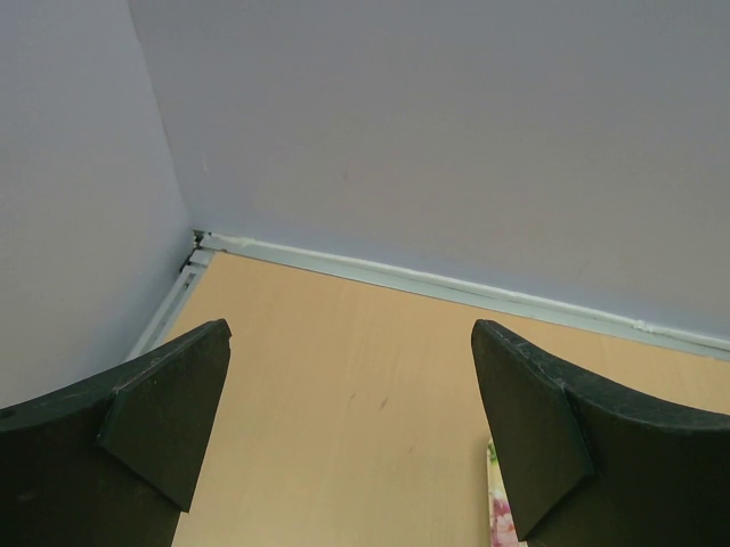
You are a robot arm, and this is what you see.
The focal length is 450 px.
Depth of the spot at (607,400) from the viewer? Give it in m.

Approx. 0.079 m.

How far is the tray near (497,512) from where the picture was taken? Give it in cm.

Approx. 40.4 cm.

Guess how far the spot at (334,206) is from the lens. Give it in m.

Approx. 0.543 m.

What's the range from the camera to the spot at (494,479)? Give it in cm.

Approx. 42.2 cm.

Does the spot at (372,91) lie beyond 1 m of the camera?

Nope.

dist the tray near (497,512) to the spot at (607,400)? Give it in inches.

Approx. 15.1 in.

